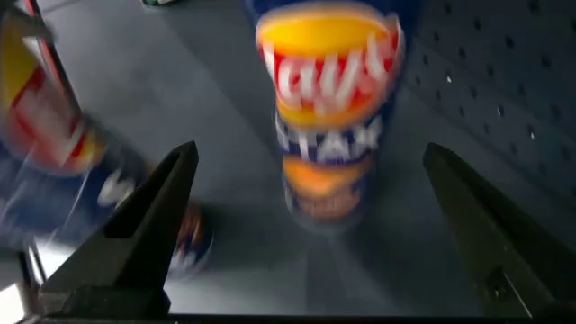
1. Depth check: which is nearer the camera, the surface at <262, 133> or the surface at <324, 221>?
The surface at <324, 221>
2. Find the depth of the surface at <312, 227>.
Roughly 222 mm
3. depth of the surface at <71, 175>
Roughly 133 mm
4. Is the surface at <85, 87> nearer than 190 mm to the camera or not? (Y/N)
N
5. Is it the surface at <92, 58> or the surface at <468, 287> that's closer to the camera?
The surface at <468, 287>
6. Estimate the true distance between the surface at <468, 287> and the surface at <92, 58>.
Roughly 435 mm
